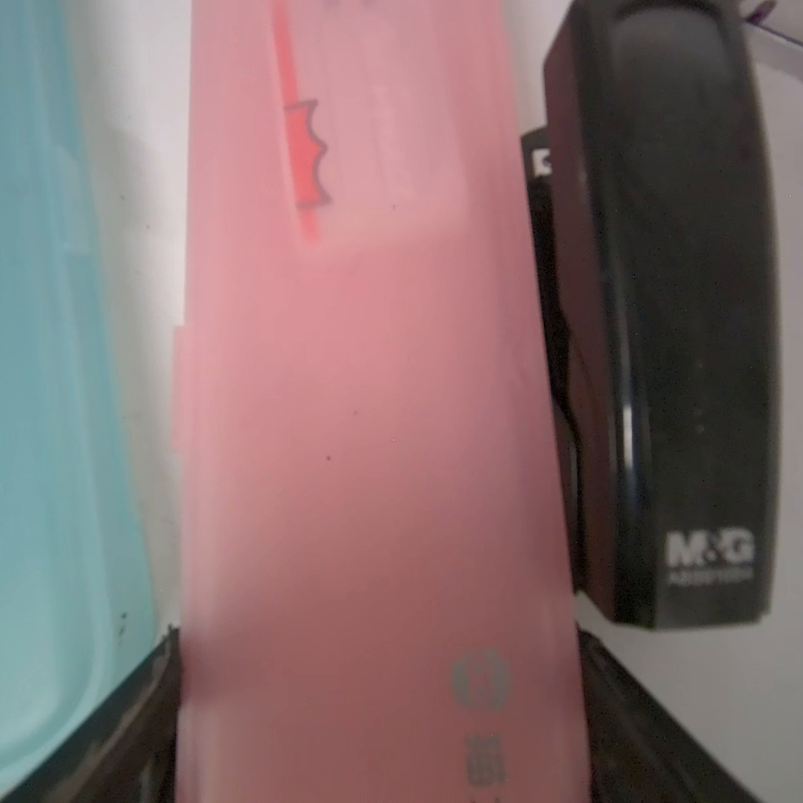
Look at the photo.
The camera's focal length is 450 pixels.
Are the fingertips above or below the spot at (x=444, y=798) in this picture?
Above.
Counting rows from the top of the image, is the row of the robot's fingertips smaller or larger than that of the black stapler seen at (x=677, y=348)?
Larger.
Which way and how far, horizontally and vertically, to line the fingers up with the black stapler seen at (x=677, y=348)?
Right 4.0 cm; up 6.5 cm.
